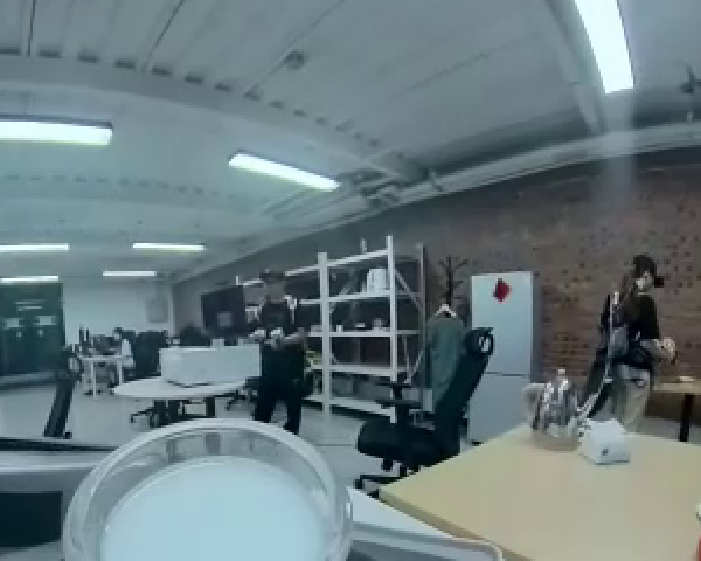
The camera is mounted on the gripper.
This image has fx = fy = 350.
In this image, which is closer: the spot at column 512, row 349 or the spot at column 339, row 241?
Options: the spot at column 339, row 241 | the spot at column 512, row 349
the spot at column 512, row 349

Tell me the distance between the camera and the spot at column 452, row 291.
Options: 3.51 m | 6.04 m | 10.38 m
3.51 m

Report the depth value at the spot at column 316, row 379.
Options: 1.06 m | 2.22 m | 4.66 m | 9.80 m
4.66 m

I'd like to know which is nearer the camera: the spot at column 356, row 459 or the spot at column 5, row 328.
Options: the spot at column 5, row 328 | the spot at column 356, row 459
the spot at column 356, row 459

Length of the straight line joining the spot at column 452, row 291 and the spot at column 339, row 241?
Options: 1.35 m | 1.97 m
1.97 m

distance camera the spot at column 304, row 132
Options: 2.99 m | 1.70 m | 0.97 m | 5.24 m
2.99 m

